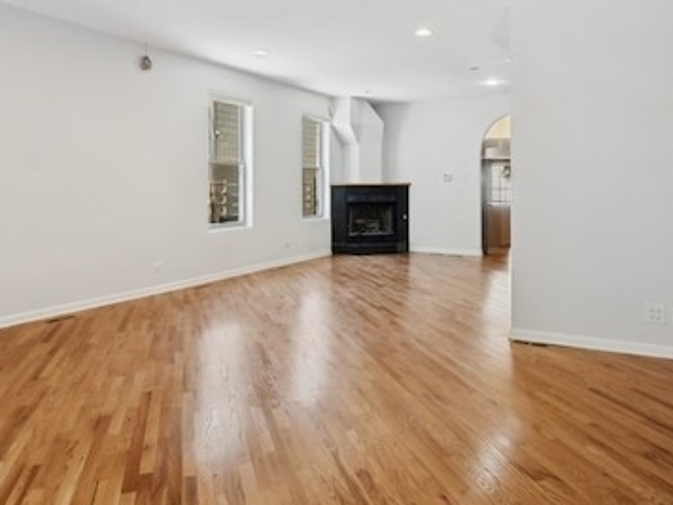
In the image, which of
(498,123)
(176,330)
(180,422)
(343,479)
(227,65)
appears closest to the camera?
(343,479)

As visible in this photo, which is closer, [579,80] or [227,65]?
[579,80]

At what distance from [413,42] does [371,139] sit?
3874 millimetres

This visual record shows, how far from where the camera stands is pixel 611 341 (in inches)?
152

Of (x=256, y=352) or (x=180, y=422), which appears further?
(x=256, y=352)

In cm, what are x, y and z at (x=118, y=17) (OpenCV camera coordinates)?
(-199, -215, 460)

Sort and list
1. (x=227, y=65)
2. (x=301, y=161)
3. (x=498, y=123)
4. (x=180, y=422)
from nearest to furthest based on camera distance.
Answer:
(x=180, y=422), (x=227, y=65), (x=301, y=161), (x=498, y=123)

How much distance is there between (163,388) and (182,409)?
0.35 meters

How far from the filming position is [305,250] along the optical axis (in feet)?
27.9

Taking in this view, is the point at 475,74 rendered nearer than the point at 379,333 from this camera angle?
No

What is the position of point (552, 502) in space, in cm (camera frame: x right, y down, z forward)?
(82, 93, 203)

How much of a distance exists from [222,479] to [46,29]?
4.39 meters

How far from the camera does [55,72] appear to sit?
475 centimetres

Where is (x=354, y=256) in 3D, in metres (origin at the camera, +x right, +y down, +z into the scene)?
(0.33, 0.03, 8.99)

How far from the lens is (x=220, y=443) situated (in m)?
2.52

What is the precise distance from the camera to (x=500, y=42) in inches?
207

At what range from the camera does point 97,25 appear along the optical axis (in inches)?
191

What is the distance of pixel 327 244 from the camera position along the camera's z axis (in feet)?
29.8

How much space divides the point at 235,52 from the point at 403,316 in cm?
349

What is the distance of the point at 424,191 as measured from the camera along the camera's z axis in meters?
9.56

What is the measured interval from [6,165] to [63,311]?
1427mm

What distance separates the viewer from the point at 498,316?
4.86 metres

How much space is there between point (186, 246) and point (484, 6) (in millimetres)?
4199
